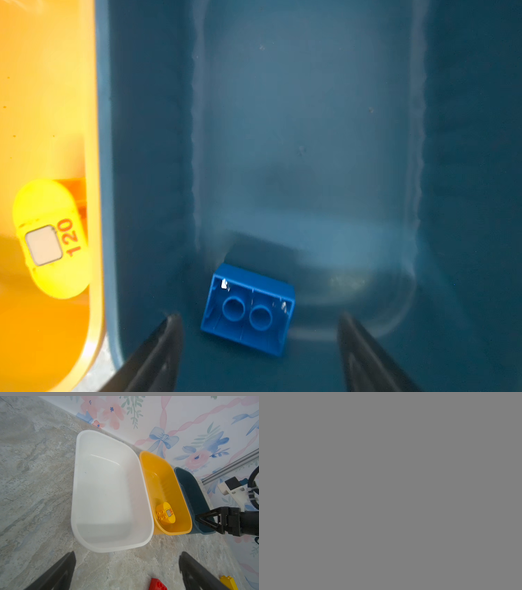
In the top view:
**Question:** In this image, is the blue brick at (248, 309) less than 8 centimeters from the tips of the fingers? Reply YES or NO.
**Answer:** YES

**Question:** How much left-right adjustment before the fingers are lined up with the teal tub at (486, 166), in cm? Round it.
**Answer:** 10 centimeters right to line up with the teal tub at (486, 166).

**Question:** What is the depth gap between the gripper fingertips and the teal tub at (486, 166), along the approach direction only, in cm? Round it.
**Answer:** That'd be 3 centimeters.

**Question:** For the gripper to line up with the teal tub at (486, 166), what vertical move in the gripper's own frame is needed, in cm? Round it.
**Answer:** Shift 5 centimeters up to line up.

